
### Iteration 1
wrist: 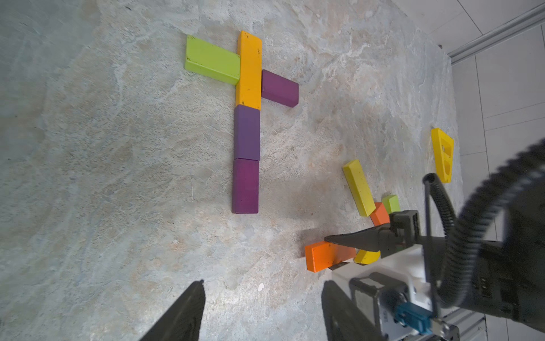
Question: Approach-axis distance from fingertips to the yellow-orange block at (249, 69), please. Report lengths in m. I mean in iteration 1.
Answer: about 0.201 m


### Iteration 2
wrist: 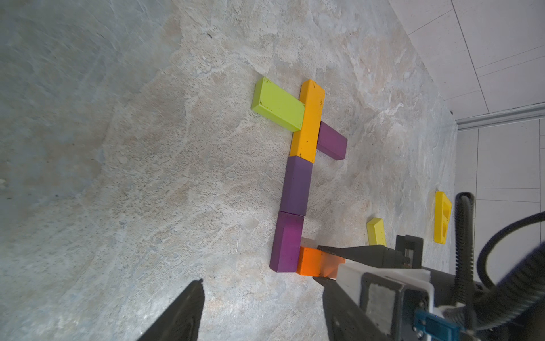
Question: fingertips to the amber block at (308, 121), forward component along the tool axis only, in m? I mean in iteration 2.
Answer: about 0.165 m

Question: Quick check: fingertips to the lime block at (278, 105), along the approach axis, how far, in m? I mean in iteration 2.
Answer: about 0.146 m

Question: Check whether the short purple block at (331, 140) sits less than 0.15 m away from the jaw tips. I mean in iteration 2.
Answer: no

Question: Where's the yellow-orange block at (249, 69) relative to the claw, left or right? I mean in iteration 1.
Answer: left

